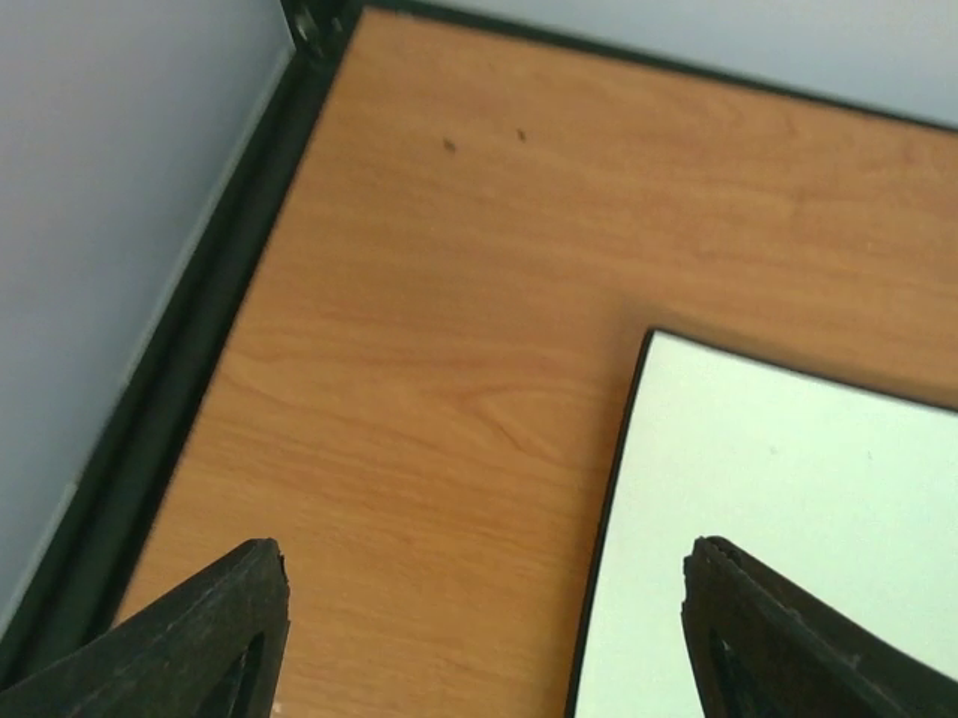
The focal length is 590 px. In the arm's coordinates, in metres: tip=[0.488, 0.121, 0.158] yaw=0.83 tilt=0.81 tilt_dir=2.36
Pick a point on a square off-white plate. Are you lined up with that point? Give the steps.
Square off-white plate: at (830, 477)
Spot straight below the gripper: (467, 586)
Gap right in the image ≈ 0.143 m
Gap up in the image ≈ 0.040 m
Image right, in the arm's axes = (cos(yaw), sin(yaw)) = (cos(0.83), sin(0.83)) = (0.675, 0.738)
Image up, in the arm's axes = (-sin(yaw), cos(yaw)) = (-0.738, 0.675)
Move = gap right * image right + gap up * image up = 0.143 * (0.675, 0.738) + 0.040 * (-0.738, 0.675) = (0.067, 0.133) m
Target = tip + move = (0.488, 0.121) + (0.067, 0.133) = (0.555, 0.254) m
Length of the move = sqrt(0.067^2 + 0.133^2) = 0.149 m
Lined up (within 0.02 m)? 0.149 >= 0.02, so no
